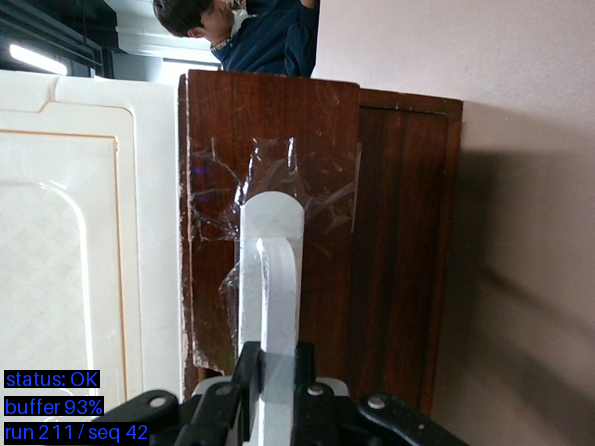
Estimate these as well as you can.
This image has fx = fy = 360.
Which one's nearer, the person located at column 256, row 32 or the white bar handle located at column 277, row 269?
white bar handle
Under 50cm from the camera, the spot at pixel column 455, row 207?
yep
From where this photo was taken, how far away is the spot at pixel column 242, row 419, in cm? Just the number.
11.5
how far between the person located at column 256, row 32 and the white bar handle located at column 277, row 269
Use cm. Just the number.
144.1
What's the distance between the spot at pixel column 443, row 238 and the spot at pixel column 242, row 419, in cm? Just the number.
22.8
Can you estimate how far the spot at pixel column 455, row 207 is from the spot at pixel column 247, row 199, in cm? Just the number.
18.9
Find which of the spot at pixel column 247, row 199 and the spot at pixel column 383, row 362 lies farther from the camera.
spot at pixel column 383, row 362
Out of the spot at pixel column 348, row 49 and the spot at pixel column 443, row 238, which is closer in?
spot at pixel column 443, row 238
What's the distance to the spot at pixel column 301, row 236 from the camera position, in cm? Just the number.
17.2
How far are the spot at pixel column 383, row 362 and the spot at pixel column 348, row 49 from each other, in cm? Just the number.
43.1
